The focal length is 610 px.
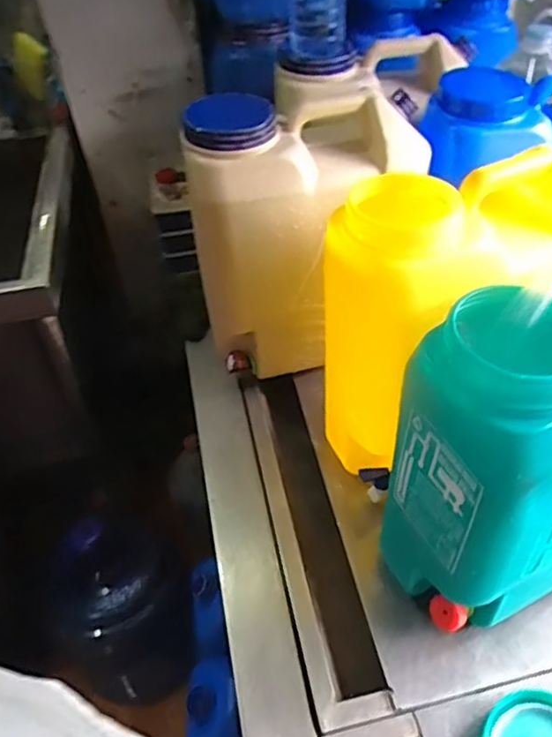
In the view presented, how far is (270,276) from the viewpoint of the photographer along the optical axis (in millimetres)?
900

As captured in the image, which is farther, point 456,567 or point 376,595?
point 376,595

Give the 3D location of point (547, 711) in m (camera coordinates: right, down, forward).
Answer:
(0.296, 0.374, 0.659)

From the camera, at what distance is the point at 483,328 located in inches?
20.46

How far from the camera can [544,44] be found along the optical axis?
3.379 feet

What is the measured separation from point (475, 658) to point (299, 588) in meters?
0.23

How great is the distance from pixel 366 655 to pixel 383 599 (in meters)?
0.07

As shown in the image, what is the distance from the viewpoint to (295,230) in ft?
2.74

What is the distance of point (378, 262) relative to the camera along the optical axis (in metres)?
0.60

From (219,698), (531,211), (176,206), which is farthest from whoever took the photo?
(176,206)

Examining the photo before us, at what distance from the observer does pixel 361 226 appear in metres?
0.62

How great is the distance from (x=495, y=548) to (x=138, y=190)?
1105mm

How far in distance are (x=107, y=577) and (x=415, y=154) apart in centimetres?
89.4

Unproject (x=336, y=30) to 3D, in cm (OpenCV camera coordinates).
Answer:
(9.6, -53.0, 95.3)

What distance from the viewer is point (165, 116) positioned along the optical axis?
1.25 m

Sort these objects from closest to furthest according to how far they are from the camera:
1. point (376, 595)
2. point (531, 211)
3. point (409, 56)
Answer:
point (531, 211) < point (376, 595) < point (409, 56)

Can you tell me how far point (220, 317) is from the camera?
1.02 m

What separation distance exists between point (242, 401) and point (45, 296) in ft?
1.16

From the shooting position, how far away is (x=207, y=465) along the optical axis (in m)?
1.02

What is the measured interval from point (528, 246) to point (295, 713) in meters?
0.58

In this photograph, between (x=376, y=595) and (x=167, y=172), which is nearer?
(x=376, y=595)

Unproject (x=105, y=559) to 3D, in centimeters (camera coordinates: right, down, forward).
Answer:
(-32.4, 36.3, 119.5)
